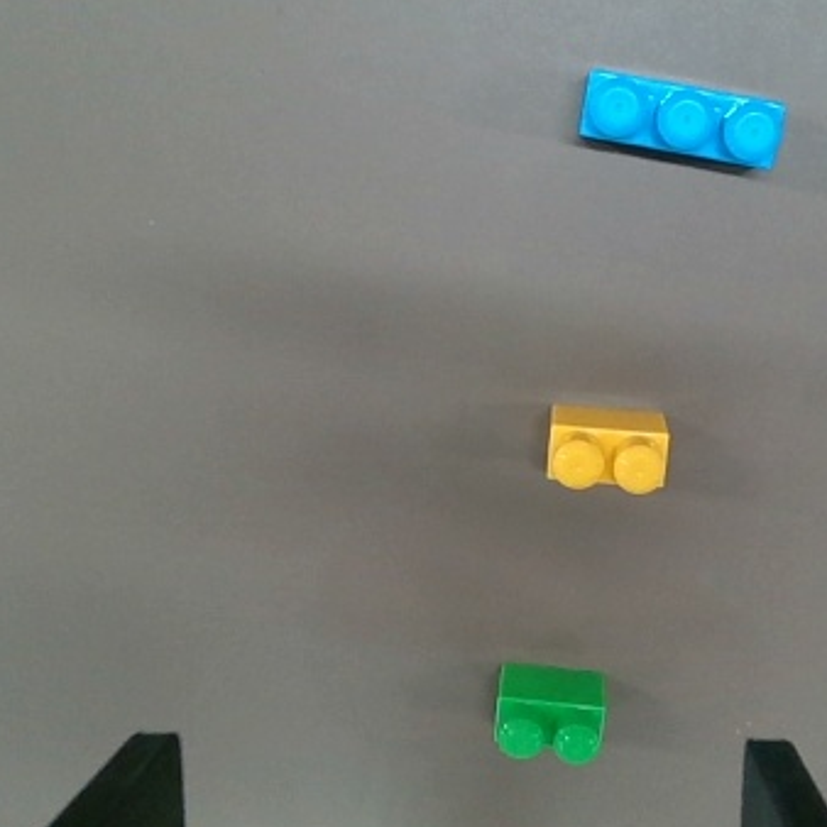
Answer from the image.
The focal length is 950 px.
If you slide a sheet of paper up over the printed photo from its bottom edge, which of the block located at <674, 118> or the green two-stud brick located at <549, 705> gets hidden first? the green two-stud brick
Which direction, left or right in the image, do you nudge the block located at <674, 118> to move it nearer the green two-stud brick located at <549, 705>? left
Drawing a vertical line through the block located at <674, 118>, how many of the green two-stud brick located at <549, 705> and the block located at <674, 118> lie strictly to its left in the picture: none or one? one
